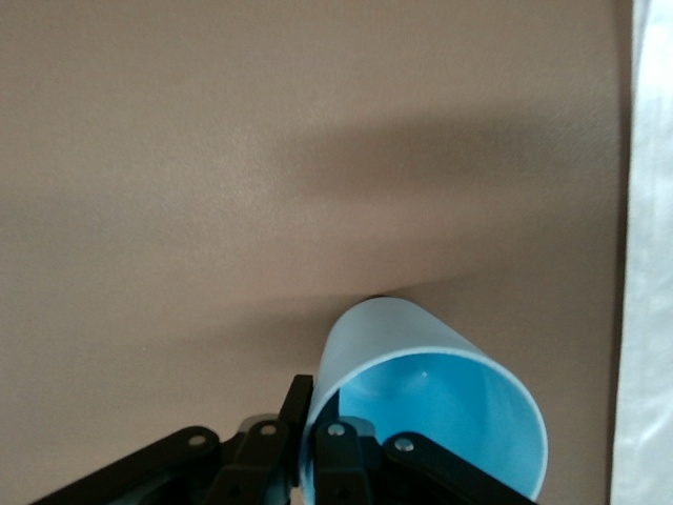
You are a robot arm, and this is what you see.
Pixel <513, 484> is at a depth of 0.136 meters.
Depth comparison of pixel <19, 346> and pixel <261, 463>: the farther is pixel <19, 346>.
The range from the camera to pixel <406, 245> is 0.192 meters.
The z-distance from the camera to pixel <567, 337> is 0.197 meters.
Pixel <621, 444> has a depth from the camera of 0.206 meters.
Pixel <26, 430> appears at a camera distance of 0.225 meters.
